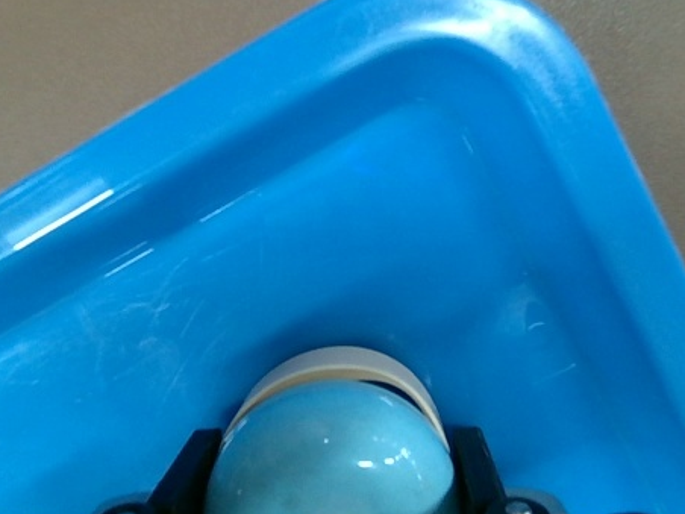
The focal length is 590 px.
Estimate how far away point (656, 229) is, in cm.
11.7
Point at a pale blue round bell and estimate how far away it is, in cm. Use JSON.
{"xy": [329, 449], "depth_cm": 12.1}
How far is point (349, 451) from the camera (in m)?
0.121
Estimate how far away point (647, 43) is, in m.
0.141
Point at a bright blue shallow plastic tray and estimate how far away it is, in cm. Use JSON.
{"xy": [403, 179], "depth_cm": 14.5}
